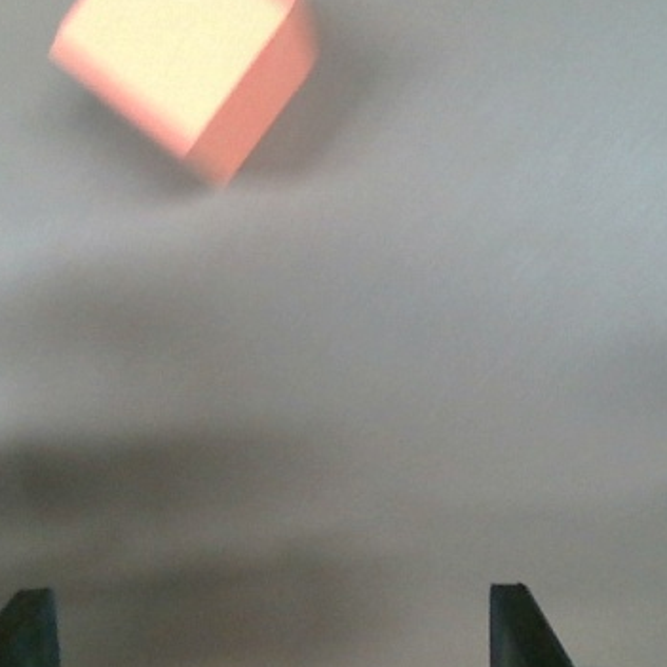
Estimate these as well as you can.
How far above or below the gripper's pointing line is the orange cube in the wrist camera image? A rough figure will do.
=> Up 6 inches.
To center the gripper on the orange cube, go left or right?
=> Left.
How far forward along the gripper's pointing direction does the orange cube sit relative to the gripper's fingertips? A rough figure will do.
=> 3 inches.
